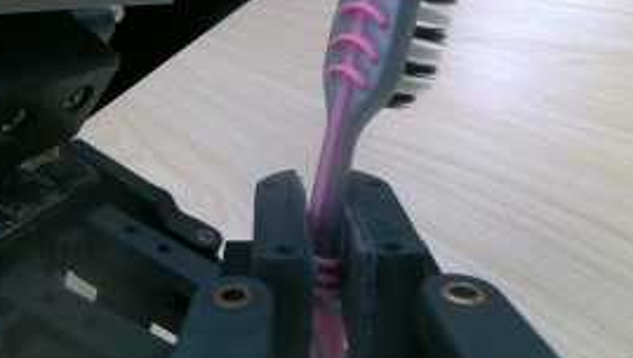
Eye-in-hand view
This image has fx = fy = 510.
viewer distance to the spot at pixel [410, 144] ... 35 centimeters
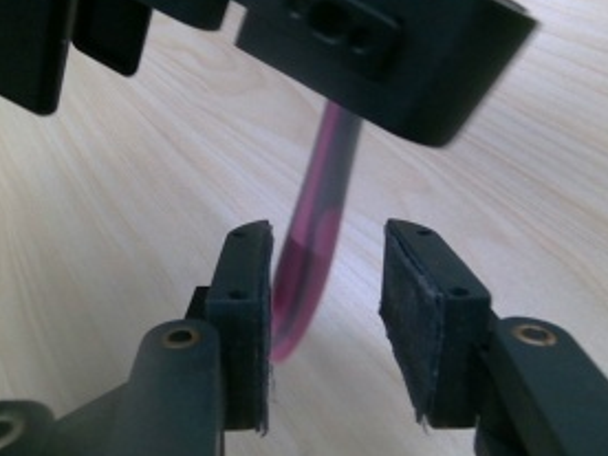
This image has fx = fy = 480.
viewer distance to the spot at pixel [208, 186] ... 25 centimeters
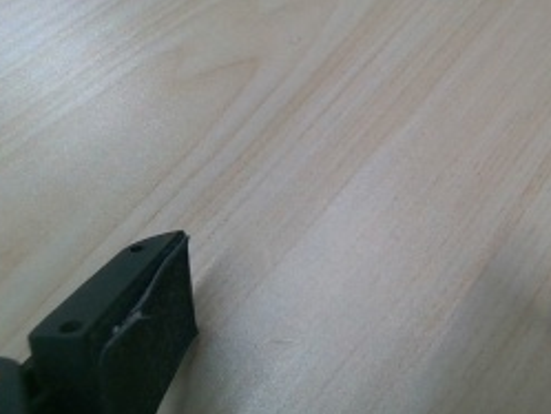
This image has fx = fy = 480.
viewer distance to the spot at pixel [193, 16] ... 16 centimeters
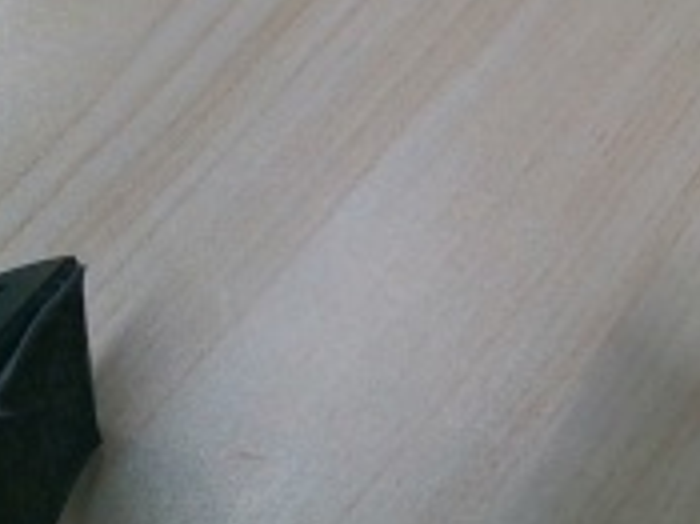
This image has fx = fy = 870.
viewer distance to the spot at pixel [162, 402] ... 11 centimeters
